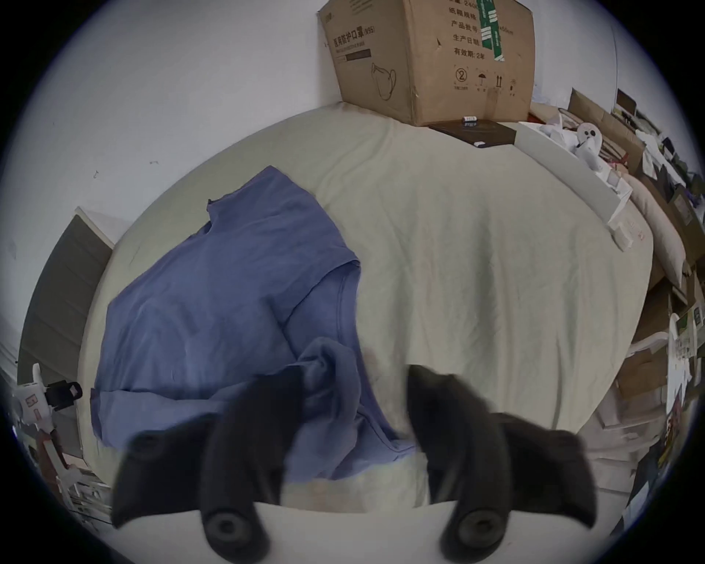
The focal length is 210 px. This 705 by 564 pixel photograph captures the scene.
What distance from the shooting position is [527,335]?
0.463ft

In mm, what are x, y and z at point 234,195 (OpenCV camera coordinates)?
(-220, -163, 329)

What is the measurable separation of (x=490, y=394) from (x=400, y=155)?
369 millimetres

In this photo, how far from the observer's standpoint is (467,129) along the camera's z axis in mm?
363

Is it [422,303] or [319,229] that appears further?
[319,229]

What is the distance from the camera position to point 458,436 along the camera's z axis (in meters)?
0.053

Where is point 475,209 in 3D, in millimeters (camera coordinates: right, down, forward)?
(156, -92, 225)

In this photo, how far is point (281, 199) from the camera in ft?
0.993

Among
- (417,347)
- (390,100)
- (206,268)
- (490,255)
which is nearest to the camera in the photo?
(417,347)

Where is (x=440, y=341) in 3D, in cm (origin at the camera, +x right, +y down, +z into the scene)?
(7.3, 4.9, 16.0)

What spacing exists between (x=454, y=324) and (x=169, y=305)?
15.07 inches

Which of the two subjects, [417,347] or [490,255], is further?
[490,255]

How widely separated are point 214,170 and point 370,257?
0.672m

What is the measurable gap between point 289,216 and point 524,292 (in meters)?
0.299

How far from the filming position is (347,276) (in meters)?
0.205

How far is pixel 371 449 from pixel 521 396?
0.424 ft

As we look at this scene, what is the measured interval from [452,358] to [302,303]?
146 mm

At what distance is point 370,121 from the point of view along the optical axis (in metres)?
0.457

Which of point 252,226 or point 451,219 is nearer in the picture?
point 451,219

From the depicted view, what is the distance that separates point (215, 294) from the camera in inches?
9.09

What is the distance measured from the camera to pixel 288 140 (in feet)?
1.602

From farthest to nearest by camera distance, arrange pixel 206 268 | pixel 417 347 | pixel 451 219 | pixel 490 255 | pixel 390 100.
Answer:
pixel 390 100
pixel 206 268
pixel 451 219
pixel 490 255
pixel 417 347

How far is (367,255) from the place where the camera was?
0.218 meters
